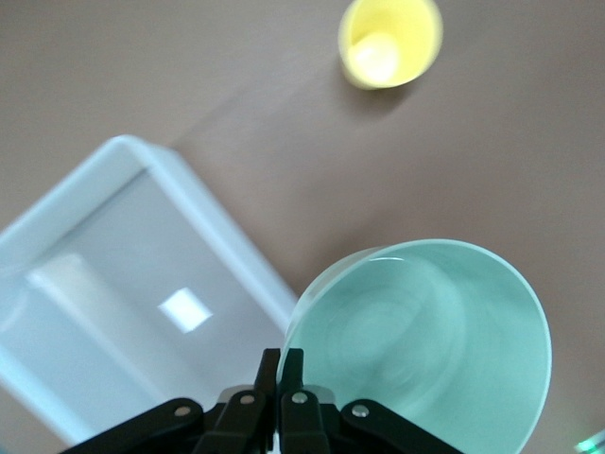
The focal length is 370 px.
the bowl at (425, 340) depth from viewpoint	21 cm
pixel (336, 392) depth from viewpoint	21 cm
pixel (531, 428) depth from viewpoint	16 cm
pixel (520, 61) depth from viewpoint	37 cm
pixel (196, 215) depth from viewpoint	31 cm
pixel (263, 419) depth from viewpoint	11 cm
